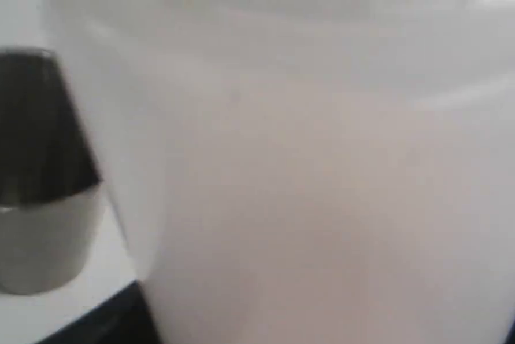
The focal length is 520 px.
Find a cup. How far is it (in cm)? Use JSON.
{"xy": [22, 173], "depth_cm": 29.3}
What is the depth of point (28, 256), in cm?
25.5
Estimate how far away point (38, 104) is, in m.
0.26
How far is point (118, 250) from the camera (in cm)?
34.7
